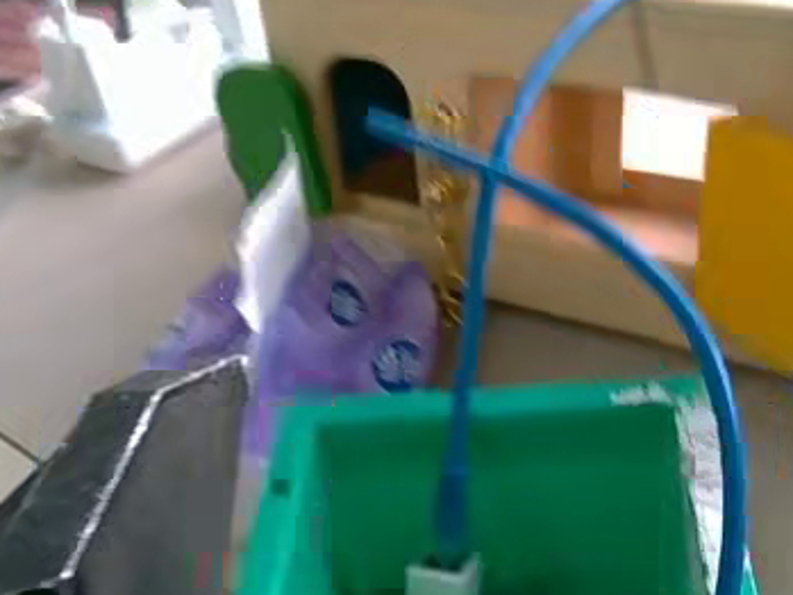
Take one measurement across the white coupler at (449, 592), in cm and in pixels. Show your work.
Real span ≈ 1.9 cm
Opposite edges: (405, 592), (478, 592)
Span in the image = 478 - 405 = 73 px
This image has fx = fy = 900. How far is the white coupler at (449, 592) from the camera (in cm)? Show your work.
Depth = focal length * real span / span in the image = 900 * 1.9 / 73 = 23.4 cm
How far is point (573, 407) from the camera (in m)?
0.237
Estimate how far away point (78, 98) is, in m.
0.572
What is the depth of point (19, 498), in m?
0.067
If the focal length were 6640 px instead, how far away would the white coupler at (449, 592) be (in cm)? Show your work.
Depth = focal length * real span / span in the image = 6640 * 1.9 / 73 = 172.8 cm
